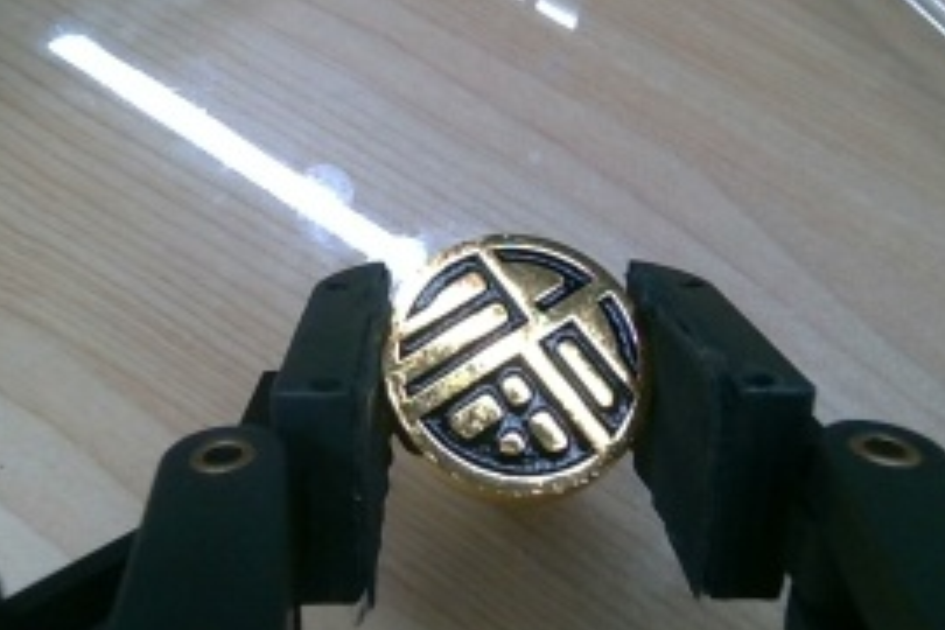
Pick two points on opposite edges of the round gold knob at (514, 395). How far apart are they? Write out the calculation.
Real size ≈ 3.1 cm
Edges: (514, 236), (514, 495)
Size in pixels = 495 − 236 = 259 px
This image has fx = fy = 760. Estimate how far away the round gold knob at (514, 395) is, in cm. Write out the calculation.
Depth = focal length × real size / size in pixels = 760 × 3.1 / 259 = 9.1 cm
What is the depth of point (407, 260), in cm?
14.3
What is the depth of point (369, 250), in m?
0.144
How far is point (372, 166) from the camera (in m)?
0.151
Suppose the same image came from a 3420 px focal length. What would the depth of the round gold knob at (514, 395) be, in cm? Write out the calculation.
Depth = focal length × real size / size in pixels = 3420 × 3.1 / 259 = 40.9 cm
